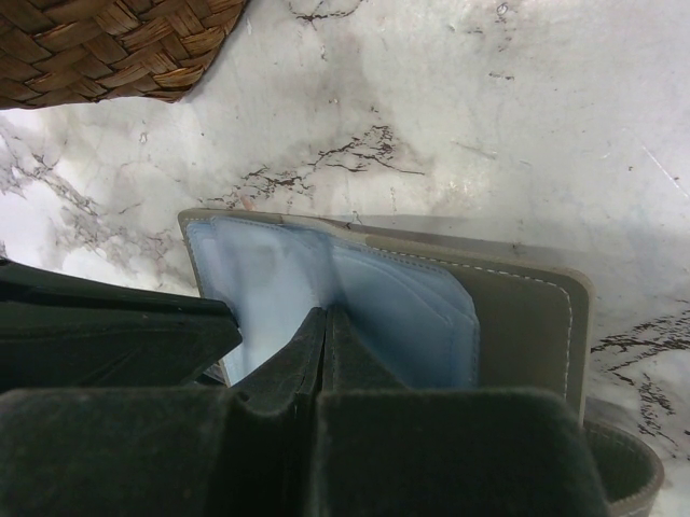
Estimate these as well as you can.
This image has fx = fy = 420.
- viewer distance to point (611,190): 8.9 centimetres
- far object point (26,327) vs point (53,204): point (53,204)
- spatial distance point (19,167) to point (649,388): 36.5 centimetres
